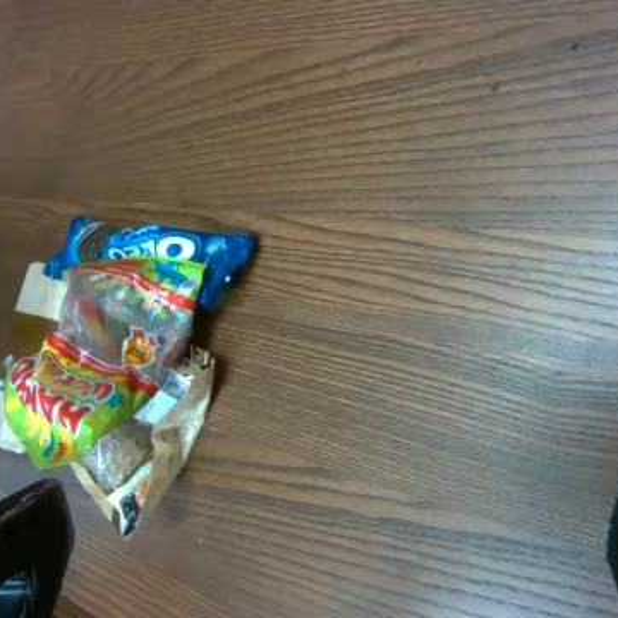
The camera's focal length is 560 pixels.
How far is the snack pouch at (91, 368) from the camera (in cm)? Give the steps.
Actual size ≈ 15.5 cm
Endpoints: (33, 460), (161, 258)
Size in the image = √((161 − 33)² + (460 − 258)²) = 239 px
Depth = focal length × actual size / size in the image = 560 × 15.5 / 239 = 36.3 cm
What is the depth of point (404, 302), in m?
0.346
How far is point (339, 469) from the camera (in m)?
0.362
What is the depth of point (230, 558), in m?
0.401
